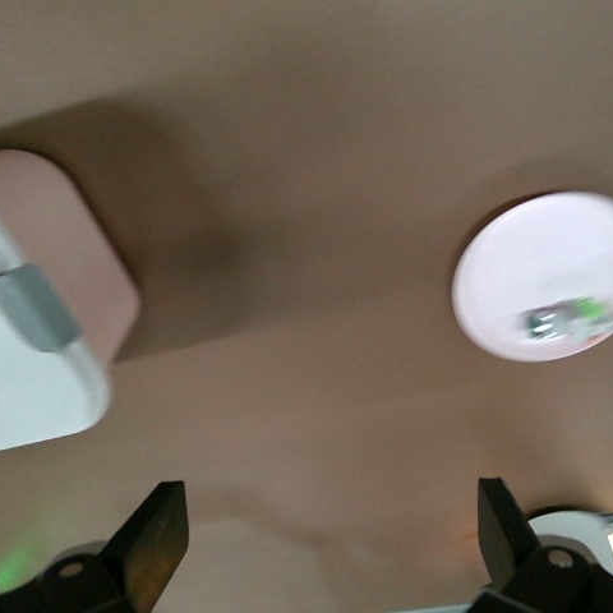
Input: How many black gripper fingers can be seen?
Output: Two
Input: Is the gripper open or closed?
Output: Open
Input: Is the spot seen at x=554, y=249 located on the left relative to the gripper in this image?
Output: No
Input: wrist view, how much up or down to line the jaws with the spot seen at x=554, y=249? Measure in cm.
Output: 8.0 cm up
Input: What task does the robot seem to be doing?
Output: It seems to be moving its open gripper over a tabletop with a few items on it, perhaps to pick one up.
